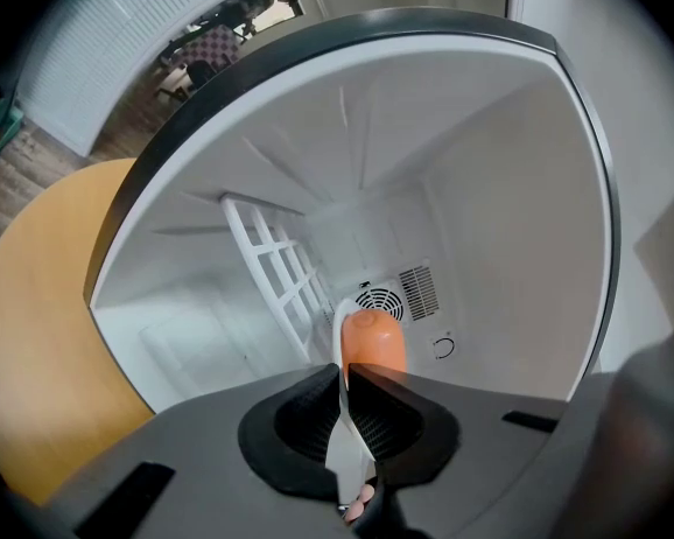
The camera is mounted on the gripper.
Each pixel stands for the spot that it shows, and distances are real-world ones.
The Euclidean distance from pixel (363,209) to pixel (385,278) measures 4.2 inches.
Seen from the camera, the orange food near (371,341) lies at a depth of 4.5 inches.
Along the camera's viewing axis, pixel (385,278) is 10.2 inches out.
